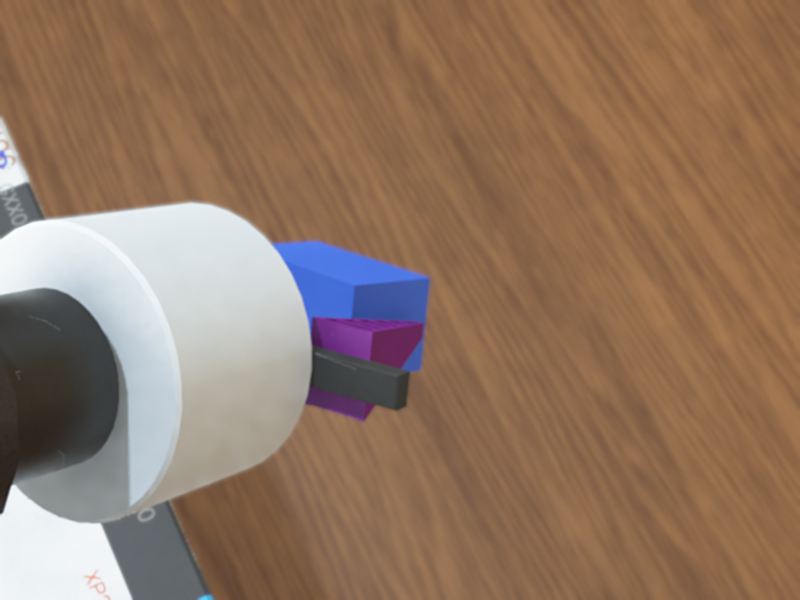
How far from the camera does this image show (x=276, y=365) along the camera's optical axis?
35.0cm

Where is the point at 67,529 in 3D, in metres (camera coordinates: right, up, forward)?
(-0.139, -0.096, 0.567)

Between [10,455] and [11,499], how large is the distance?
302 mm

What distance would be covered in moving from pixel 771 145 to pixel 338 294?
109.7cm

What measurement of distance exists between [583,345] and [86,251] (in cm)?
102.1

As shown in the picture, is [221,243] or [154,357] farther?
[221,243]

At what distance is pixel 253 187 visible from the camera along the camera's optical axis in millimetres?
1384

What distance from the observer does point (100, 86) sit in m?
1.432

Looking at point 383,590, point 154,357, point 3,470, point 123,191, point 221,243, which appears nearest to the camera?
point 3,470

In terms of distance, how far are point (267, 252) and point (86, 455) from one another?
0.237 feet

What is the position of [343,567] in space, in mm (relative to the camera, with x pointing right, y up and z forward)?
(-51, -241, 1222)

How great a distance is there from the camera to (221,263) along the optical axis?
1.129 ft

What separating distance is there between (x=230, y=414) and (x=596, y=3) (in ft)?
4.031

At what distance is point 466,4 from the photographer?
1.483 m

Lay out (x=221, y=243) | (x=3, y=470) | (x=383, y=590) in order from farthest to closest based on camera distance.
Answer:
(x=383, y=590), (x=221, y=243), (x=3, y=470)

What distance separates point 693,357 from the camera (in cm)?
131.3

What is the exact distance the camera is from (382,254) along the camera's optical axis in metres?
1.354

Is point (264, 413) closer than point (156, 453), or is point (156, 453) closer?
point (156, 453)

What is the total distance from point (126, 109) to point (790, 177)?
69.3cm

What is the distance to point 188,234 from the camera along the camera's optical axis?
0.346 meters

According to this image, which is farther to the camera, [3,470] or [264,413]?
[264,413]

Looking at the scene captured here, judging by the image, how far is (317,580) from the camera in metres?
1.217

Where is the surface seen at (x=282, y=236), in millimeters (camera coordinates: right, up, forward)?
(-118, 64, 1361)
